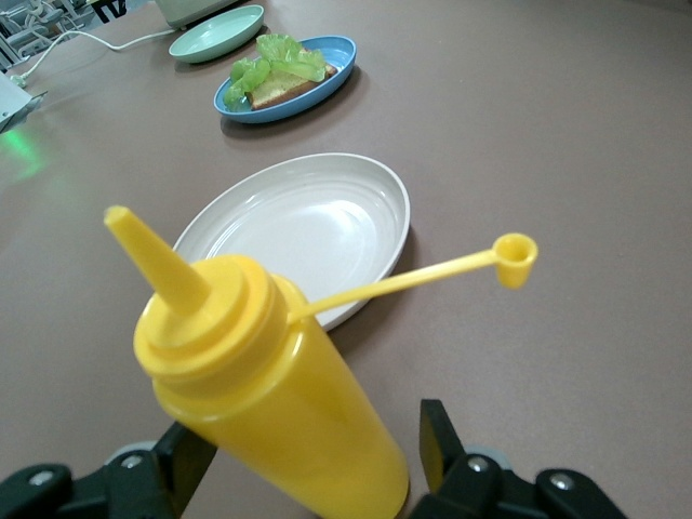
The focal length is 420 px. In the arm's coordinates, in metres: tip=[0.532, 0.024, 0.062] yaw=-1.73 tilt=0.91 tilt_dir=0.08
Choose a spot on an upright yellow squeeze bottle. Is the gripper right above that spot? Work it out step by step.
Upright yellow squeeze bottle: at (271, 389)
Where the gripper would land: (321, 413)
Offset right in the picture: about 0.013 m (measured parallel to the ground, though from here the point appears left of the landing spot)
Offset up in the picture: about -0.023 m (measured parallel to the ground, though from here the point appears above the landing spot)
Picture right, in the arm's axes = (cos(yaw), sin(yaw)) = (cos(-1.73), sin(-1.73)) = (-0.159, -0.987)
Picture up, in the arm's axes = (-sin(yaw), cos(yaw)) = (0.987, -0.159)
Move = offset right * picture right + offset up * picture up = 0.013 * (-0.159, -0.987) + (-0.023) * (0.987, -0.159) = (-0.025, -0.009) m
New position = tip + move = (0.532, 0.024) + (-0.025, -0.009) = (0.507, 0.015) m
Distance to move = sqrt((-0.025)^2 + (-0.009)^2) = 0.027 m
Lined up (within 0.02 m)? 0.027 >= 0.02, so no
